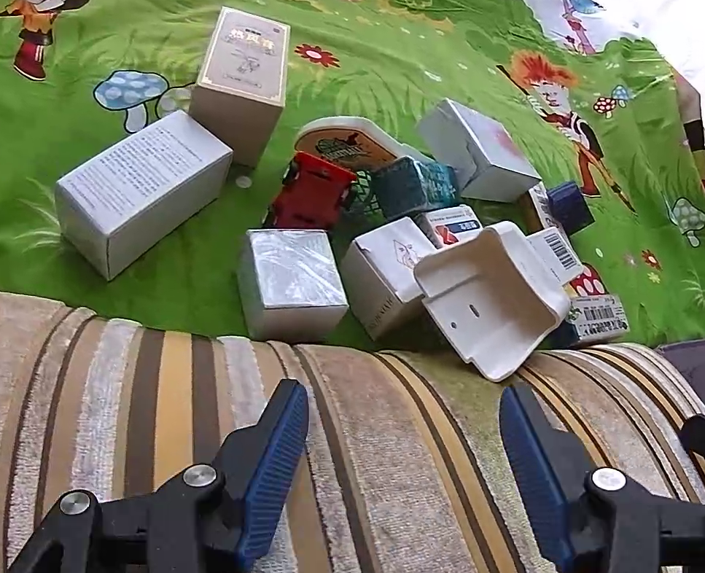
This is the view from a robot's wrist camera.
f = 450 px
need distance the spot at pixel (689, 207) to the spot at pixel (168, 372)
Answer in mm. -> 619 millimetres.
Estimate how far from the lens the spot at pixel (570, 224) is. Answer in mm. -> 350 millimetres.
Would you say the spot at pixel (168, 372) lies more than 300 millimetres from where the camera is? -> No.
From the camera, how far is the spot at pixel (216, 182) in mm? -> 227 millimetres.
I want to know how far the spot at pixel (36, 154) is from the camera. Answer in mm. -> 192 millimetres.
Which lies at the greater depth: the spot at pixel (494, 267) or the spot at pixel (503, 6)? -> The spot at pixel (503, 6).
